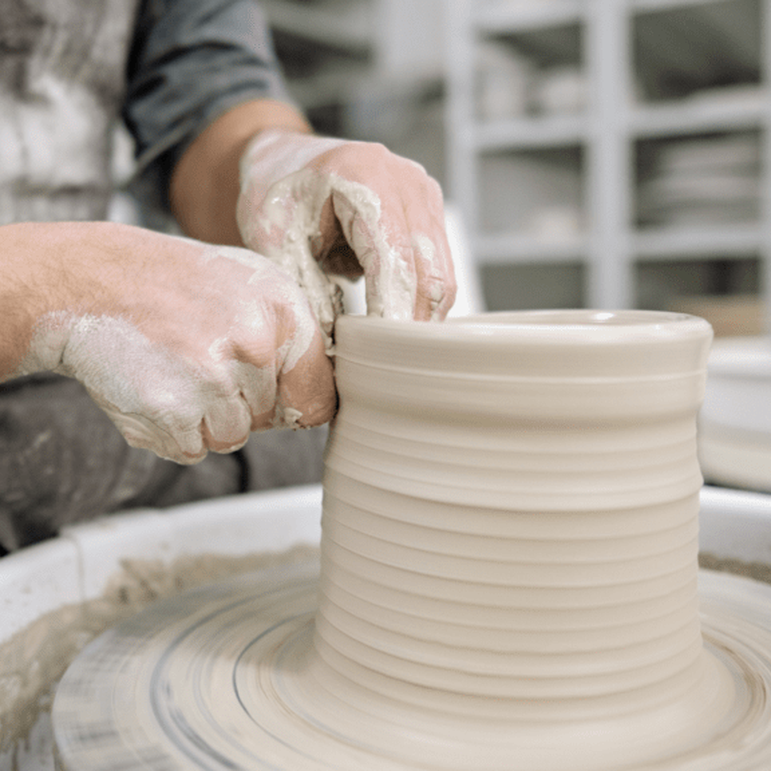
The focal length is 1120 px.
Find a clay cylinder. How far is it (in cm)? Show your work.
Position in the image: (513, 511)
Opposite edges: (467, 714), (562, 315)
Size in pixels = √((562 − 467)² + (714 − 315)²) = 410 px
Actual size ≈ 19.0 cm
Depth = focal length × actual size ÷ size in pixels = 1120 × 19.0 ÷ 410 = 51.9 cm
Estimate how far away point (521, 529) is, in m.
0.506
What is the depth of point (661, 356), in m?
0.507
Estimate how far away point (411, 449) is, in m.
0.532
